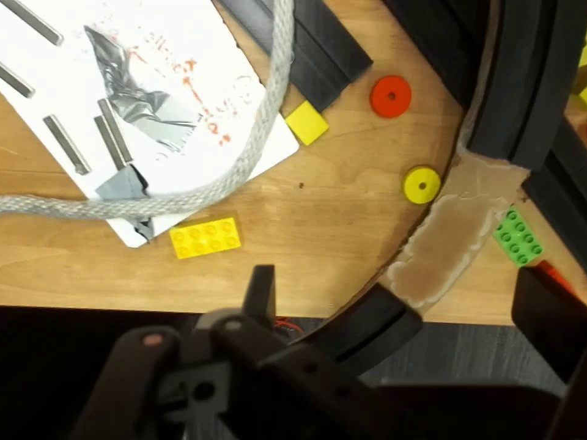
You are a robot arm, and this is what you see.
The physical length of the yellow brick at (204, 236) comes to roughly 2.7 inches.
Of the white sheet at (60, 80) and the green brick at (519, 236), the camera is farther from the green brick.
The camera sees the yellow brick at (204, 236) at a depth of 17.6 inches.
